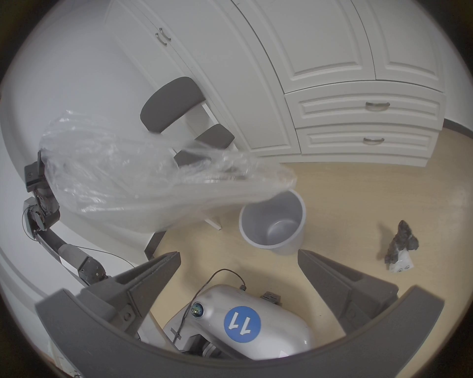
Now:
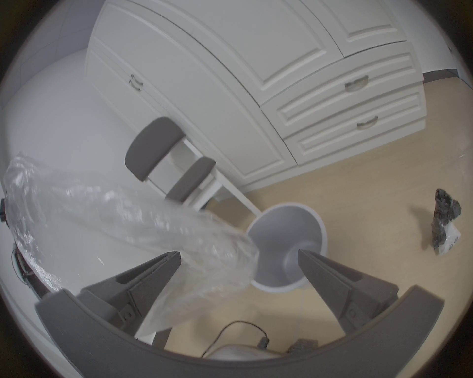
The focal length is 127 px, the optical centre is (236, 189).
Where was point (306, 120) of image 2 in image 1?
[321, 119]
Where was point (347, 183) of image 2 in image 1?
[337, 184]
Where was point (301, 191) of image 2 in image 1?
[297, 177]
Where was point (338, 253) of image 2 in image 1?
[311, 235]
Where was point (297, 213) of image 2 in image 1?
[288, 196]
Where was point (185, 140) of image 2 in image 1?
[204, 104]
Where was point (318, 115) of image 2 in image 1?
[333, 120]
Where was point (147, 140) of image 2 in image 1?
[167, 97]
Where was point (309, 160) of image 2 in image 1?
[312, 153]
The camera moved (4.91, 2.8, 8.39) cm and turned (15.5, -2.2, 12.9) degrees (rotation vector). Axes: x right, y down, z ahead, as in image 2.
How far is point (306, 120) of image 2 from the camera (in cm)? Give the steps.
Match in image 1: (321, 119)
Lens distortion: too large to triangulate
Estimated depth ≈ 45.7 cm
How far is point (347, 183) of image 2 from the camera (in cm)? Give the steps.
Match in image 1: (337, 184)
Lens distortion: too large to triangulate
Estimated depth ≈ 45.4 cm
